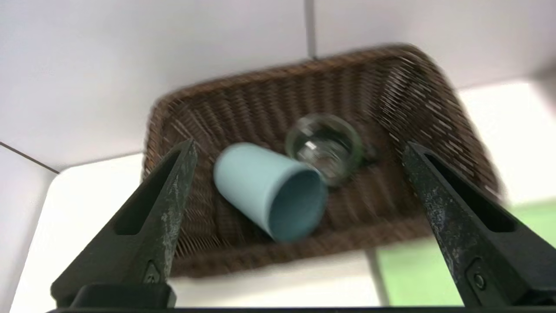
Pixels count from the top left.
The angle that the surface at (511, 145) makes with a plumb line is 90 degrees.
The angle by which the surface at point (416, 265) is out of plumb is 89 degrees.
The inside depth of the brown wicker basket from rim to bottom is 0.10 metres.
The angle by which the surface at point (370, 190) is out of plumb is 88 degrees.
